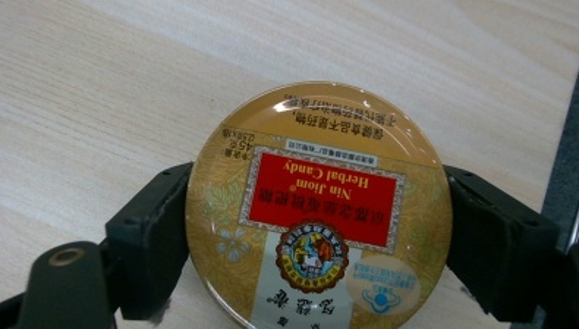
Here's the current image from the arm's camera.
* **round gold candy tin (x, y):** (x=320, y=213)
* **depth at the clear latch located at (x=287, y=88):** no clear latch in this image
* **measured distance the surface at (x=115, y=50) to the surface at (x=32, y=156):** 4.5 cm
